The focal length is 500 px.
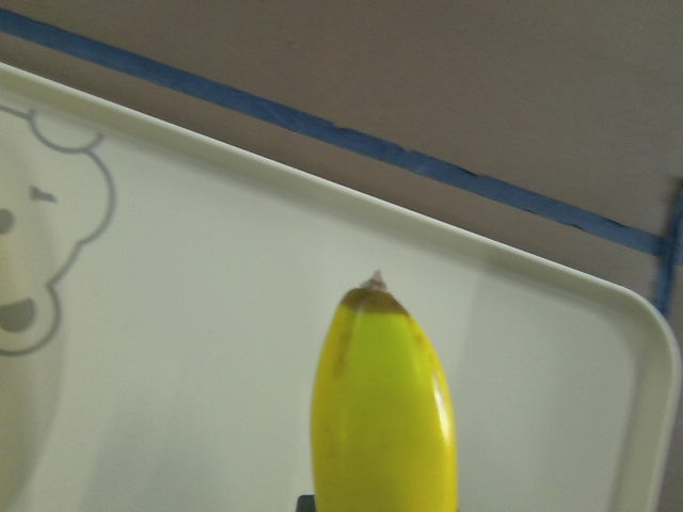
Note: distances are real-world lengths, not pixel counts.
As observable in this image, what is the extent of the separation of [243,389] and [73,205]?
105 millimetres

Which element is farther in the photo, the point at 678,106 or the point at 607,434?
the point at 678,106

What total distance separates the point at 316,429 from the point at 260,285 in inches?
3.82

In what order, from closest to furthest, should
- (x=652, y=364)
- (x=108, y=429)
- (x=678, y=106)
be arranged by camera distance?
1. (x=108, y=429)
2. (x=652, y=364)
3. (x=678, y=106)

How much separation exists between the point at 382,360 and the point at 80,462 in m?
0.152

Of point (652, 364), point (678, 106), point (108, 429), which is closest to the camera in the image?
point (108, 429)

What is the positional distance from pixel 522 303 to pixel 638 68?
0.430ft

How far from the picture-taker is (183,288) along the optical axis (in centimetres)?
20.8

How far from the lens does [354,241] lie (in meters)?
0.217

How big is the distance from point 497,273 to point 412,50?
11.0cm

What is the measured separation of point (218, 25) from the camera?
0.725 ft

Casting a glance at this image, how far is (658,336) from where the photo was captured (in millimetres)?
220

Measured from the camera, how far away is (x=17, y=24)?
21.2 cm

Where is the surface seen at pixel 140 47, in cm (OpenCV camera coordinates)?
(-8.8, -9.2, 21.7)

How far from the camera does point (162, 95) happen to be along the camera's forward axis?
0.216 m

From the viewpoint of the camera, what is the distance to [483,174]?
0.748 feet

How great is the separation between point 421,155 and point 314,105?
0.053 metres

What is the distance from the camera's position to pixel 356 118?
8.82 inches

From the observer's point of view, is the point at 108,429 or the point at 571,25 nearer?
the point at 108,429

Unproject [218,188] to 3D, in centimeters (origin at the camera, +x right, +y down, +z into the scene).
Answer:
(-5.3, -3.0, 21.3)

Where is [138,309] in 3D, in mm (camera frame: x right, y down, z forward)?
(-84, 21, 205)

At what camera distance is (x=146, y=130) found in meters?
0.209
